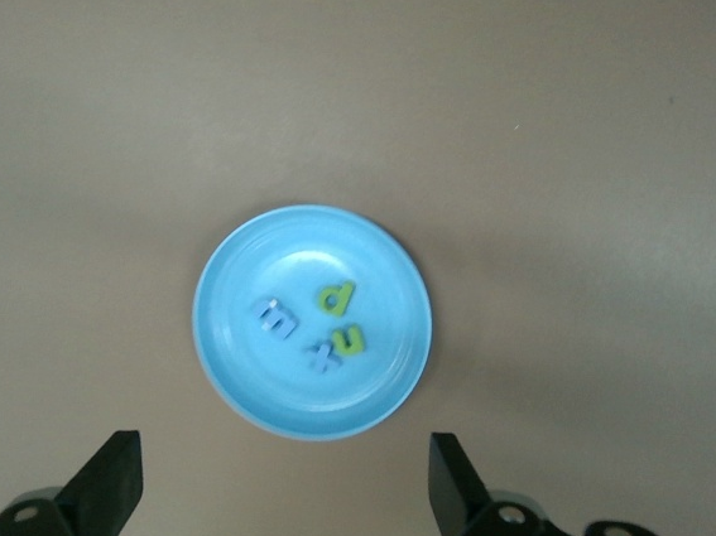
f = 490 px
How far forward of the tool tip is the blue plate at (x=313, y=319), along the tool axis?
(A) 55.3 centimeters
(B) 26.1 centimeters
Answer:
(B)
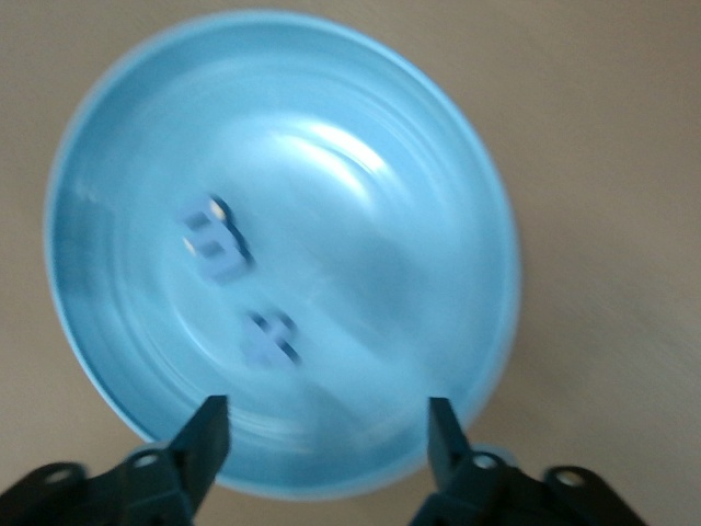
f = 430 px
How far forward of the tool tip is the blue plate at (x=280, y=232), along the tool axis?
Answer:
2.8 centimeters
